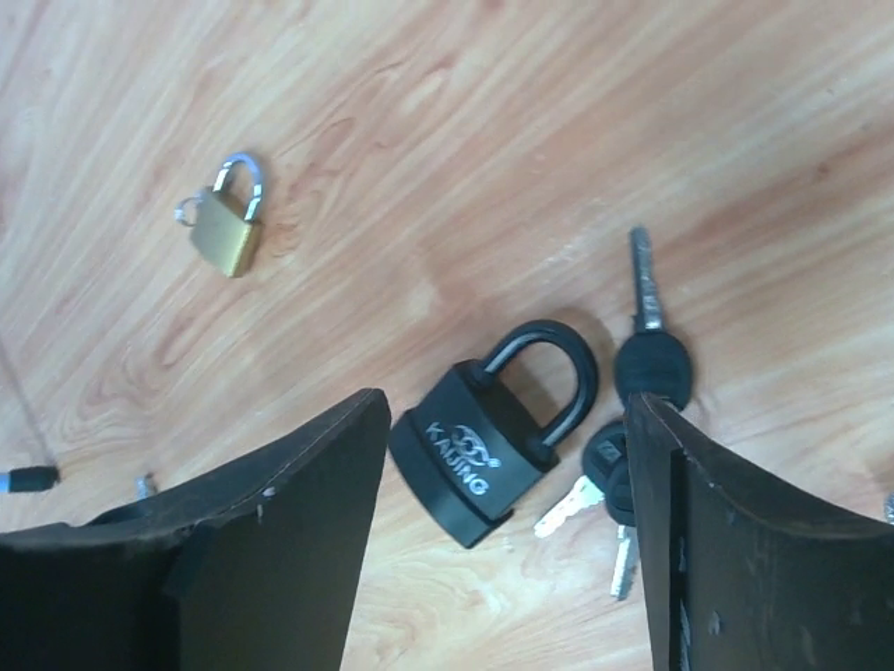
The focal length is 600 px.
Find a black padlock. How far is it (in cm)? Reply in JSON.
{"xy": [472, 448], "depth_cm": 21.5}
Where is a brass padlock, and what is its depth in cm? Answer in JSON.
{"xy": [225, 231], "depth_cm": 29.1}
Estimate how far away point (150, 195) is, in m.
0.336
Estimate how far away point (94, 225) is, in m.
0.371
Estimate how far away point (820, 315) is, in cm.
17.7
